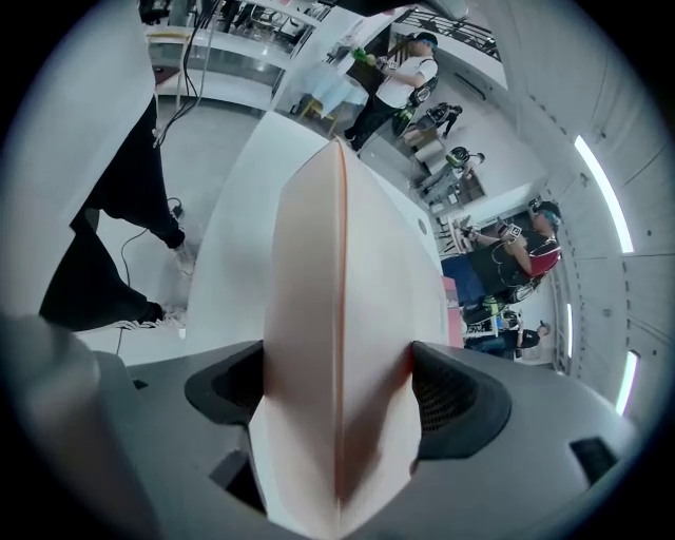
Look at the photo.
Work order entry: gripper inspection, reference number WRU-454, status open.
> What's nearer the camera in this picture, the table near (248, 200) or point (196, 185)? Use a full sentence.
Of the table near (248, 200) and point (196, 185), the camera is closer to the table near (248, 200).
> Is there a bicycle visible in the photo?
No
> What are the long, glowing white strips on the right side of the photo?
Ceiling lights
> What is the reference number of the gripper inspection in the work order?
WRU-454
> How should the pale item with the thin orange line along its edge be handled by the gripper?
Hold it gently by both sides, without squeezing it hard.
> Depth to point (441, 229), please. No need to be exact. Use a full sentence.
Point (441, 229) sits 3.49 m from the camera.
